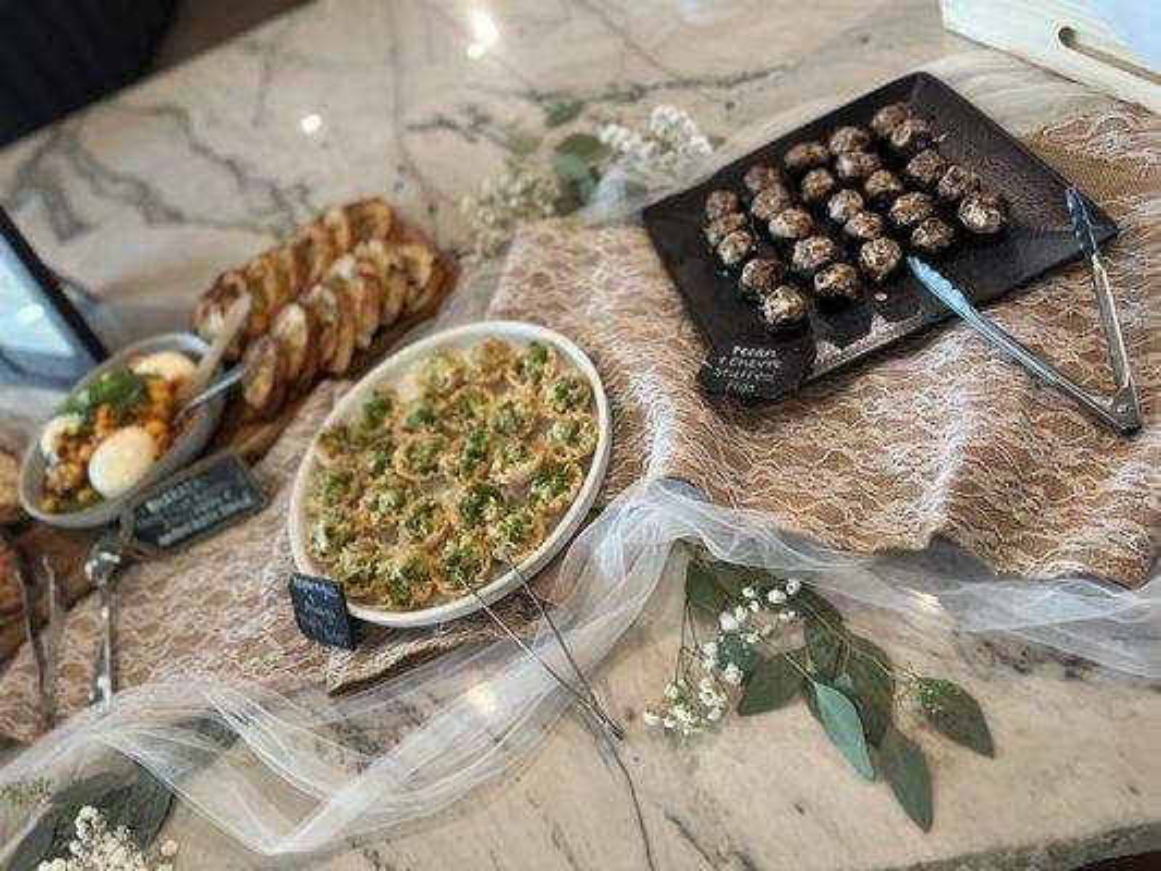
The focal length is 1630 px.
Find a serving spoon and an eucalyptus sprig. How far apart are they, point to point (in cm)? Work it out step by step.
Serving spoon: at (214, 351), depth ≈ 154.6 cm
Eucalyptus sprig: at (811, 678), depth ≈ 113.5 cm
Offset in the image plane ≈ 56.7 cm
Depth offset = 154.6 - 113.5 = 41.1 cm
Total distance = sqrt(offset in the image plane^2 + depth offset^2) = sqrt(56.7^2 + 41.1^2) = 70.0 cm
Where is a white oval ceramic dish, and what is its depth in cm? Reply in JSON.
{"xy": [408, 388], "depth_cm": 146.0}
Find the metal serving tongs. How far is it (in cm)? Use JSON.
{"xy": [1029, 360], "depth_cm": 118.7}
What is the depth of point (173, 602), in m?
1.408
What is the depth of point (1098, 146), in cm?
130.8
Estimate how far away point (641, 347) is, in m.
1.343
